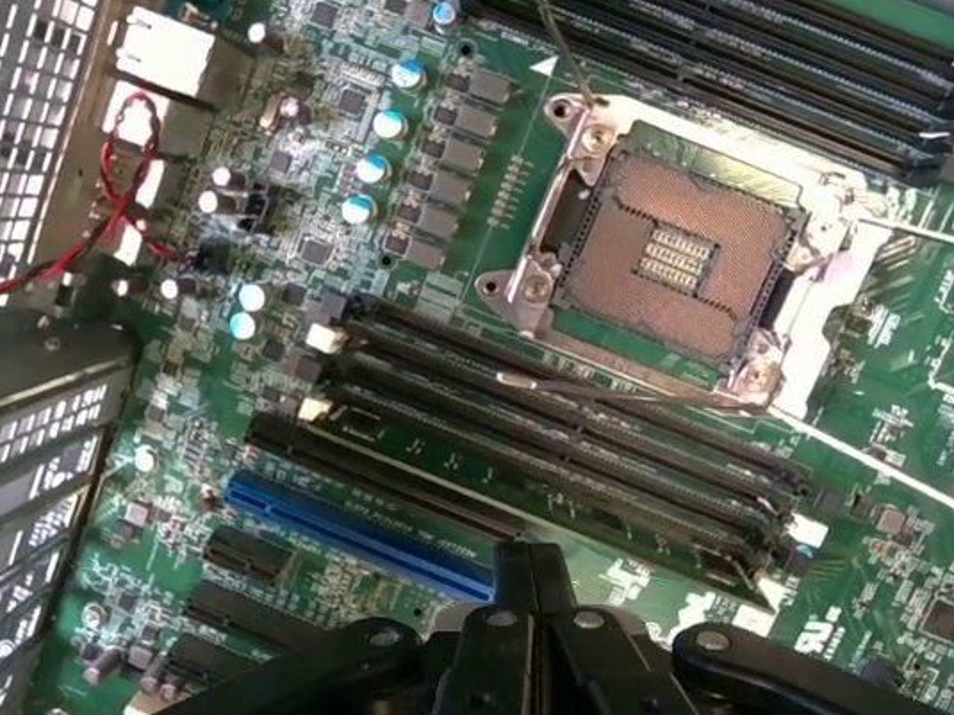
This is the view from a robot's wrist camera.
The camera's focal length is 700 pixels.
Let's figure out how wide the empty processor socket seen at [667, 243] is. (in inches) 2.3 inches
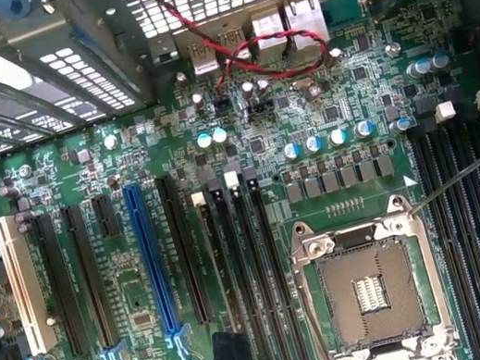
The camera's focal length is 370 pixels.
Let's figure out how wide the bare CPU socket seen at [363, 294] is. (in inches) 2.0 inches
